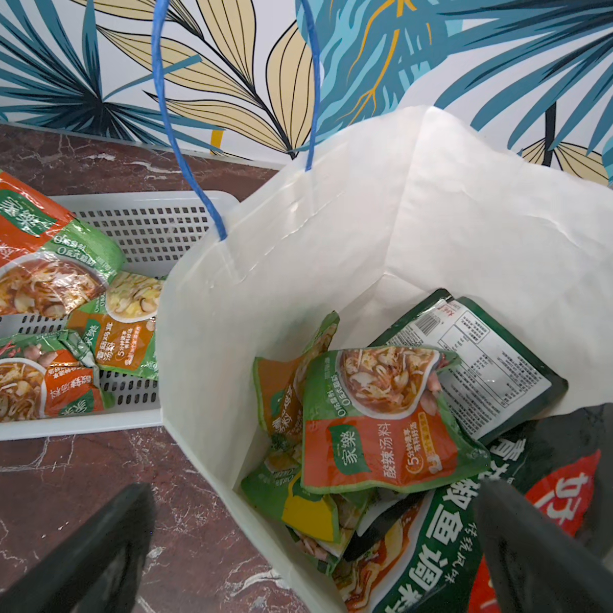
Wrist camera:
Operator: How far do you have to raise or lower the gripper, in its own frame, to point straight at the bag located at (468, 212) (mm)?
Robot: 22 up
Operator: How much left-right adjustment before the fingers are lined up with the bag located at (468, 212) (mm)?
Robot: 127 to the right
